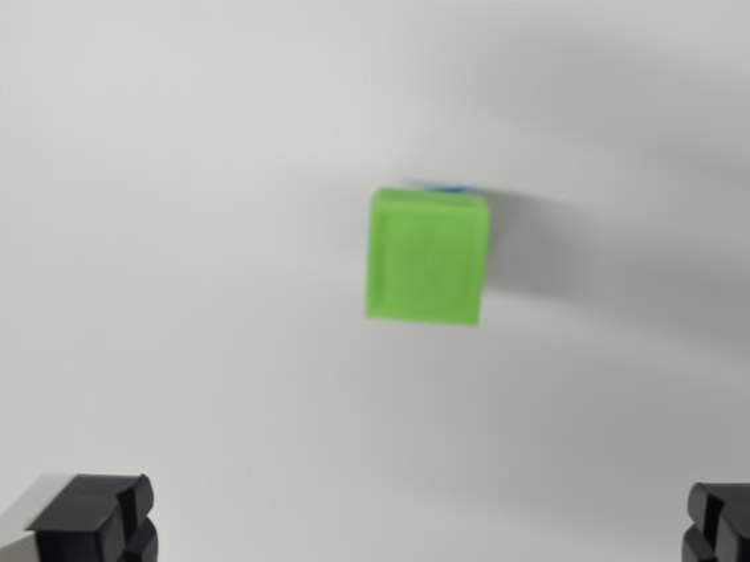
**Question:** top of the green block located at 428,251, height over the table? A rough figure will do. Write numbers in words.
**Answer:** four inches

